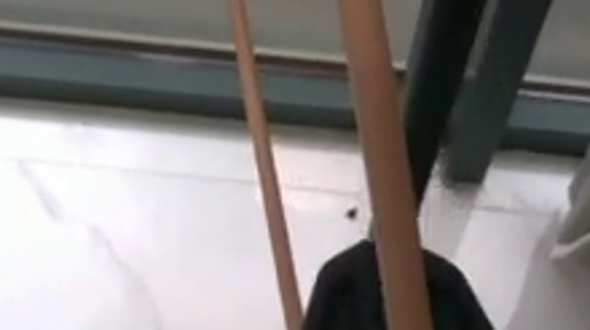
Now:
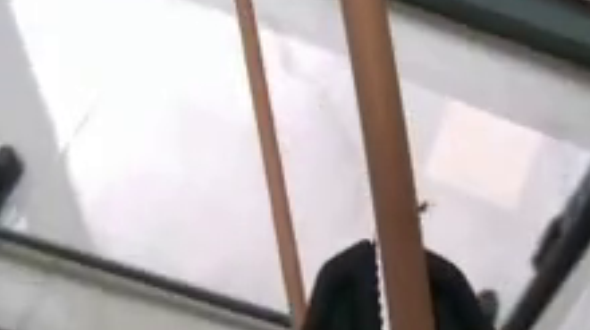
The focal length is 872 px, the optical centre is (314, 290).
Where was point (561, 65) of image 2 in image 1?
[331, 136]
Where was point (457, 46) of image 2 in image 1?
[222, 144]
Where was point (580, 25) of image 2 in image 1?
[338, 93]
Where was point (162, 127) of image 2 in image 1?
out of view
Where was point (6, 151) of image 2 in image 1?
out of view
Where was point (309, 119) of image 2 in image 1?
[87, 266]
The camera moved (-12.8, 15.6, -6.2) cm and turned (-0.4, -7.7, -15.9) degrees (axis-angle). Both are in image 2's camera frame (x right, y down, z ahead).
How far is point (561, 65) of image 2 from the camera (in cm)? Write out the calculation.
Same point in image 1: (331, 136)
Lens distortion: small
With the camera's turn undone = (331, 136) rotated by (0.4, 7.7, 15.9) degrees = (491, 155)
Parallax in y = 155 − 65 = 90 px
Pixels from centre = 155 − 290 = -135 px
Depth = (focal length × move down − pixels from centre × move ahead) ÷ parallax = (872 × 15.6 − (-135) × (-6.2)) ÷ 90 = (13603.2 − 837) ÷ 90 = 12766.2 ÷ 90 = 141.8 cm
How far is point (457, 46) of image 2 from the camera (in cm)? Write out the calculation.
Same point in image 1: (222, 144)
Lens distortion: small
With the camera's turn undone = (222, 144) rotated by (0.4, 7.7, 15.9) degrees = (382, 135)
Parallax in y = 135 − 46 = 89 px
Pixels from centre = 135 − 290 = -155 px
Depth = (focal length × move down − pixels from centre × move ahead) ÷ parallax = (872 × 15.6 − (-155) × (-6.2)) ÷ 89 = (13603.2 − 961) ÷ 89 = 12642.2 ÷ 89 = 142.0 cm
